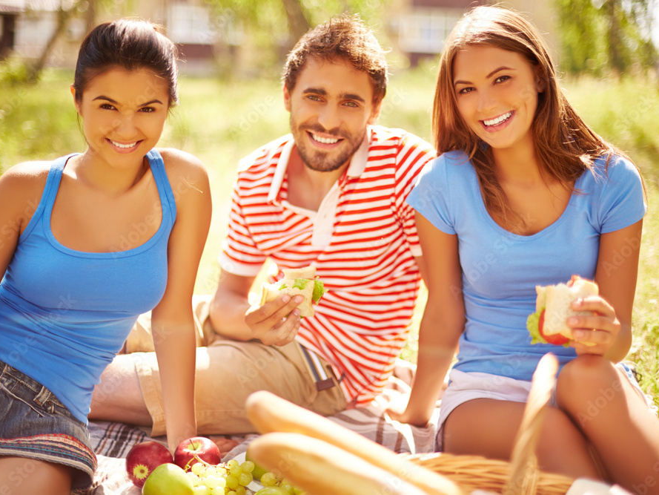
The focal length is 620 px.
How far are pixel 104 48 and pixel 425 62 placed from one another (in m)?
20.8

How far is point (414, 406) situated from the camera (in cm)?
309

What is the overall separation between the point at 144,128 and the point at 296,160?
3.77ft

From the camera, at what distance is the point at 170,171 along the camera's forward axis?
275cm

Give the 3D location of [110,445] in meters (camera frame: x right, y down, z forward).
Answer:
(-1.10, 1.00, 3.07)

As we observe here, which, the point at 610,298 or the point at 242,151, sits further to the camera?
the point at 242,151

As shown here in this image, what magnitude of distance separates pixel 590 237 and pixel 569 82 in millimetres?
12003

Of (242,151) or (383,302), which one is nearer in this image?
(383,302)

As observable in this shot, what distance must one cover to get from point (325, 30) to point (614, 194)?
1650 millimetres

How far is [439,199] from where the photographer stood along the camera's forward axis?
2.80 metres

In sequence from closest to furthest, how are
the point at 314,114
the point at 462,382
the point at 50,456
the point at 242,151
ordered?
the point at 50,456 → the point at 462,382 → the point at 314,114 → the point at 242,151

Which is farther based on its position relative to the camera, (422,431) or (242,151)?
(242,151)

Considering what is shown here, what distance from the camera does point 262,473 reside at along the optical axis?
2.51 metres

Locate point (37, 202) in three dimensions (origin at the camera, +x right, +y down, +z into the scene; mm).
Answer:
(-1160, -180, 2417)

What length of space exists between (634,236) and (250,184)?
191 centimetres

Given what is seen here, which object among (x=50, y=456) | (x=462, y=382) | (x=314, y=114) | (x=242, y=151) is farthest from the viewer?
(x=242, y=151)

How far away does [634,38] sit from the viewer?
11369 mm

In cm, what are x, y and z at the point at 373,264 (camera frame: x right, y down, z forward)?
(23, 9, 325)

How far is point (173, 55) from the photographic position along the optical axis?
2608 millimetres

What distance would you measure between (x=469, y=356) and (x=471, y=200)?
695 mm

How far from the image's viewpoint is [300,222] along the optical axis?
3300 millimetres

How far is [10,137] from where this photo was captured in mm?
8329

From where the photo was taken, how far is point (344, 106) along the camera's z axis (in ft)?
10.5
